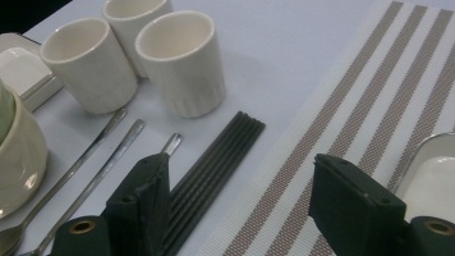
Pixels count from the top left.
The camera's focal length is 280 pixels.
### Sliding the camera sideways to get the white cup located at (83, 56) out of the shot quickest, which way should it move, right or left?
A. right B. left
A

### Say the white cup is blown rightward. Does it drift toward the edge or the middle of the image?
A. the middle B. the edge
A

